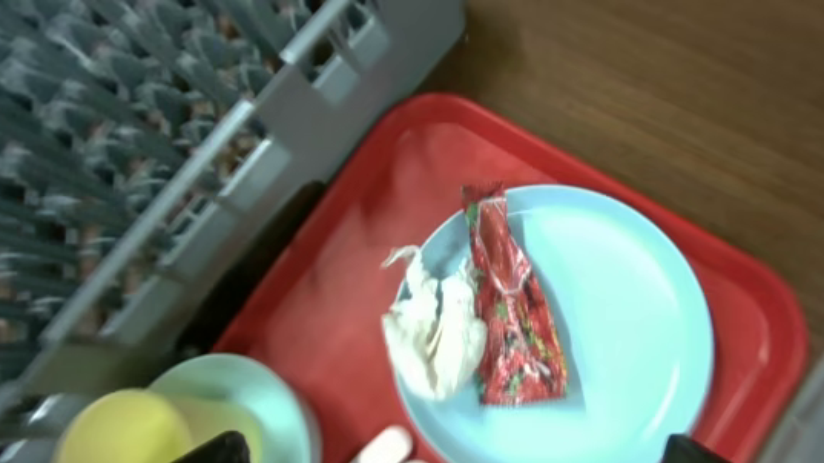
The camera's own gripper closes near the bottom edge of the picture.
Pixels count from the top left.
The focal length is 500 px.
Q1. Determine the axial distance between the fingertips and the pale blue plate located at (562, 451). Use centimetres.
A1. 15.0 cm

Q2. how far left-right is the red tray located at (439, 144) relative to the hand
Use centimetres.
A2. 1.2 cm to the left

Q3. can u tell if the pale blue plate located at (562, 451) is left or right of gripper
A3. Right

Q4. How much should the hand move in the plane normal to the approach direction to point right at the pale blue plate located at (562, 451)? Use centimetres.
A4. 6.2 cm to the right, 14.4 cm down

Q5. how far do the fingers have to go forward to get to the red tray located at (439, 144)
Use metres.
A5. 0.280 m

